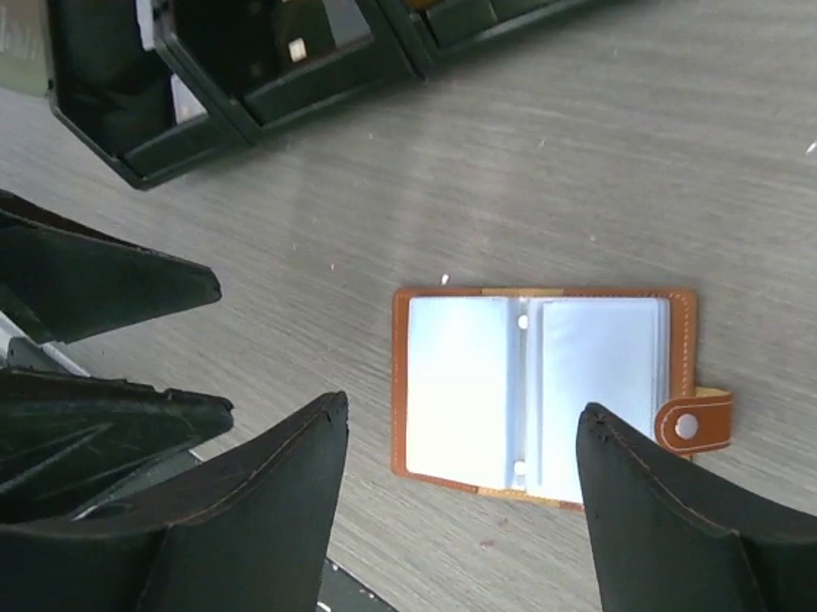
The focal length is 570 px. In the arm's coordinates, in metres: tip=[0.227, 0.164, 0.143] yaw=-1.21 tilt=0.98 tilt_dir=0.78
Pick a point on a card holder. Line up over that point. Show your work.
Card holder: pixel (518, 345)
Spot straight below the gripper: (604, 380)
Offset right in the image ≈ -0.042 m
Offset up in the image ≈ 0.015 m
Image right, in the arm's axes = (cos(yaw), sin(yaw)) = (cos(-1.21), sin(-1.21)) = (0.353, -0.936)
Image up, in the arm's axes = (-sin(yaw), cos(yaw)) = (0.936, 0.353)
Move = offset right * image right + offset up * image up = -0.042 * (0.353, -0.936) + 0.015 * (0.936, 0.353) = (-0.001, 0.045) m
New position = tip + move = (0.227, 0.164) + (-0.001, 0.045) = (0.226, 0.209) m
Length of the move = sqrt((-0.001)^2 + 0.045^2) = 0.045 m
Lined up to begin with (within 0.02 m)? 0.045 >= 0.02, so no
